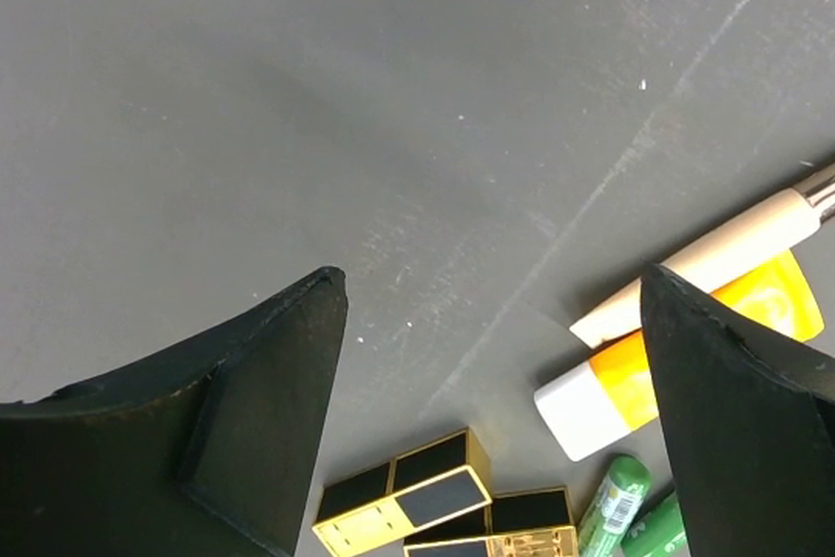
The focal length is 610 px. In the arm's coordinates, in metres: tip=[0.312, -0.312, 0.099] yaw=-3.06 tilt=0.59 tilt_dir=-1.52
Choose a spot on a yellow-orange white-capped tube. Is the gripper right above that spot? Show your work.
Yellow-orange white-capped tube: at (596, 403)
Going straight down, the gripper lands at: (487, 193)
Error right in the picture: about 0.042 m
Error up in the picture: about -0.084 m
Picture right, in the arm's axes = (cos(yaw), sin(yaw)) = (cos(-3.06), sin(-3.06)) = (-0.997, -0.082)
Picture up, in the arm's axes = (-sin(yaw), cos(yaw)) = (0.082, -0.997)
Move = error right * picture right + error up * picture up = 0.042 * (-0.997, -0.082) + (-0.084) * (0.082, -0.997) = (-0.049, 0.080) m
Goal = tip + move = (0.312, -0.312) + (-0.049, 0.080) = (0.263, -0.232) m
Distance to move = sqrt((-0.049)^2 + 0.080^2) = 0.094 m
Lined up (within 0.02 m)? 0.094 >= 0.02, so no
